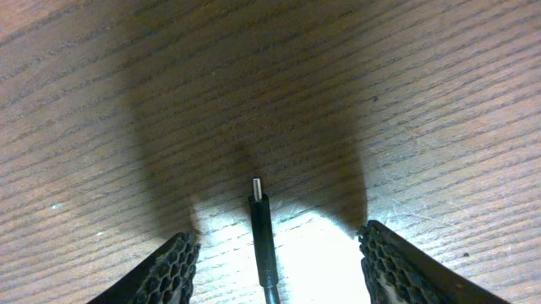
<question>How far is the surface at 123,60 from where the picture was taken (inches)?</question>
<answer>around 3.1 in</answer>
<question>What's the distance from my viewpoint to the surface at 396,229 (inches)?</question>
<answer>around 3.8 in</answer>
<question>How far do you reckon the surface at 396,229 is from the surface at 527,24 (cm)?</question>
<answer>around 7.2 cm</answer>
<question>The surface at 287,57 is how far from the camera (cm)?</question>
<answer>around 8.0 cm</answer>
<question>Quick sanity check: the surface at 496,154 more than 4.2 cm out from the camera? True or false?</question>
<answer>true</answer>
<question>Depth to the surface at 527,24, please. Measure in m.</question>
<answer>around 0.077 m</answer>
